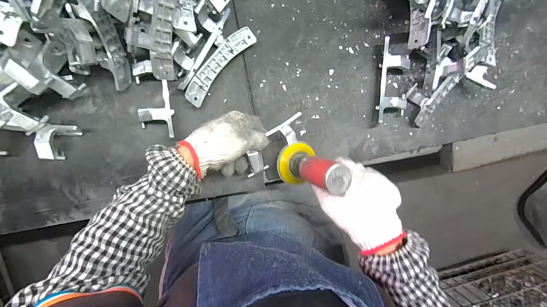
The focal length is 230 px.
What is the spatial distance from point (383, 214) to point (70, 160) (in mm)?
487

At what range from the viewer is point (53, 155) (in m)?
0.37

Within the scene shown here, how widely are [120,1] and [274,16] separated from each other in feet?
0.79

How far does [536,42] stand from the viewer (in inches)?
18.61

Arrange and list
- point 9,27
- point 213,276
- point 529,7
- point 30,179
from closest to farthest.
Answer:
1. point 213,276
2. point 9,27
3. point 30,179
4. point 529,7

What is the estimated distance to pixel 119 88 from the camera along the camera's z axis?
0.37 metres

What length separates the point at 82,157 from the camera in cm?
38.5

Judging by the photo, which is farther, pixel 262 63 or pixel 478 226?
pixel 478 226

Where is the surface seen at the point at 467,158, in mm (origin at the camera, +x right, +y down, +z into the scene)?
(405, 10, 489)

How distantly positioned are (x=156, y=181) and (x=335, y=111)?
322 mm

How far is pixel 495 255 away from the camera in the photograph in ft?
3.69

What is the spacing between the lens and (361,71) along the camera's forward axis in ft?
1.44

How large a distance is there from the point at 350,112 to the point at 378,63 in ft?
0.35

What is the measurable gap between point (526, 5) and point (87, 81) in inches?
31.57

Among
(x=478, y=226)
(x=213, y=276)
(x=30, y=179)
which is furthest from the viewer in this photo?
(x=478, y=226)

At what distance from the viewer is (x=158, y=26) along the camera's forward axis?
294 millimetres

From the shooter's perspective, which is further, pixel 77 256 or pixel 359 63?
pixel 359 63

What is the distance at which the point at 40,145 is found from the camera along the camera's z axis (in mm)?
351

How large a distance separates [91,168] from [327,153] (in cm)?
40.3

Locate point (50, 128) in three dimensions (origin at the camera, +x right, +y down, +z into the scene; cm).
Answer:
(-33.1, -3.7, 34.9)

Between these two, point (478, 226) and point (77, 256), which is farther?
point (478, 226)

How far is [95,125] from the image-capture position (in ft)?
1.26

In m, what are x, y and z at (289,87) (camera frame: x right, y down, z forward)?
(0.029, -0.120, 0.424)
